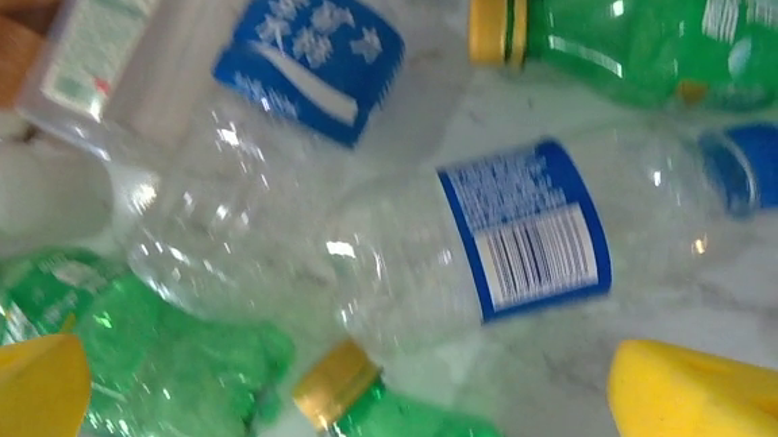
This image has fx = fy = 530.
Q: The bottle located at (671, 22), left of the hand or right of it? Reply in plain English.
A: In this image, the bottle located at (671, 22) sits on the gripper's right.
Q: how far forward along the gripper's pointing direction is the bottle located at (671, 22) relative to the finger tips
In centimetres, please. Reply in plain English.
A: Counting only the direction the gripper points, the bottle located at (671, 22) is ahead of the jaw tips by 9.5 cm.
Q: Gripper frame: the bottle located at (671, 22)'s up/down offset from the tool axis (centimetres)? Reply in plain English.
A: In the gripper frame, the vertical correction needed to align with the bottle located at (671, 22) is 4.3 cm up.
